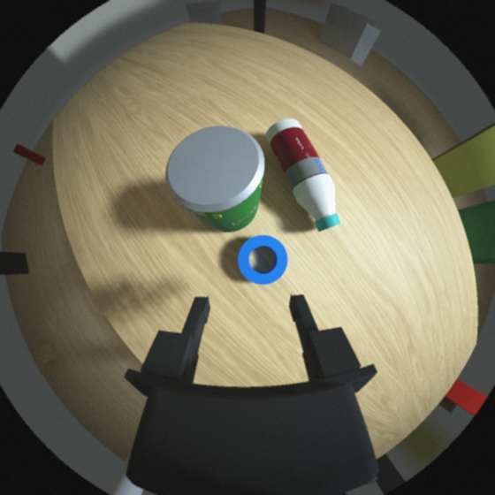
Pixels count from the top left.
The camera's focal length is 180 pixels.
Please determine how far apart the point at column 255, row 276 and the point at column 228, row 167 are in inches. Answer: 4.9
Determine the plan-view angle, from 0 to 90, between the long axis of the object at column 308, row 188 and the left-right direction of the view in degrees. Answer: 70
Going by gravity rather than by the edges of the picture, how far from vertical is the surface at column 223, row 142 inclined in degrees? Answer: 90
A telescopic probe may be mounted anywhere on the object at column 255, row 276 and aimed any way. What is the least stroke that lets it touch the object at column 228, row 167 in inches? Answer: 0.6
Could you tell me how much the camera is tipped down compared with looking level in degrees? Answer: 87
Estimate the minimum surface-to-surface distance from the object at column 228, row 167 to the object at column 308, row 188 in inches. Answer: 1.6
